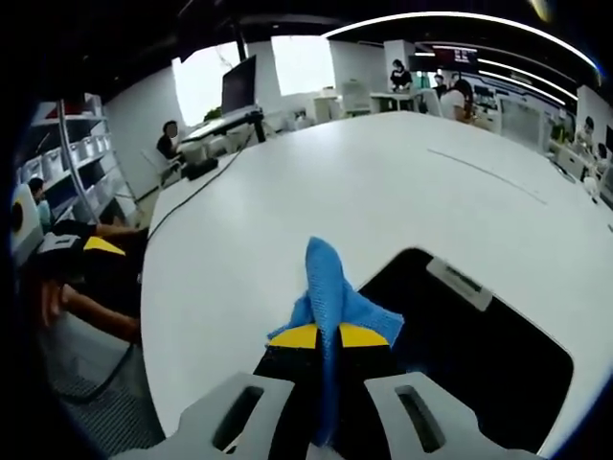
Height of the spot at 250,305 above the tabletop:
0 millimetres.
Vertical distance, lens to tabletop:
139 millimetres.
